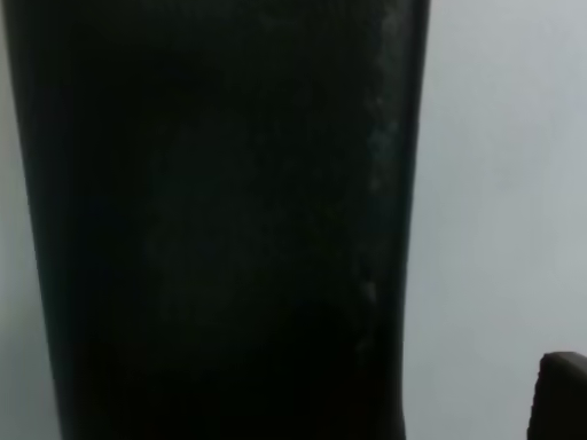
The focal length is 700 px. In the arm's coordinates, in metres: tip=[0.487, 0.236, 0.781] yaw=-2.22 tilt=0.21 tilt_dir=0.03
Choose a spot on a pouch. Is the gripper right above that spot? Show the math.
Pouch: at (220, 252)
Spot straight below the gripper: (249, 394)
Error right in the picture ≈ -0.005 m
Error up in the picture ≈ 0.028 m
Picture right, in the arm's axes = (cos(yaw), sin(yaw)) = (cos(-2.22), sin(-2.22)) = (-0.605, -0.797)
Picture up, in the arm's axes = (-sin(yaw), cos(yaw)) = (0.797, -0.605)
Move = error right · picture right + error up · picture up = -0.005 · (-0.605, -0.797) + 0.028 · (0.797, -0.605) = (0.025, -0.013) m
Goal = tip + move = (0.487, 0.236) + (0.025, -0.013) = (0.512, 0.223) m
Distance to move = √(0.025² + (-0.013)²) = 0.028 m
Lined up (within 0.02 m)? 0.028 ≥ 0.02, so no
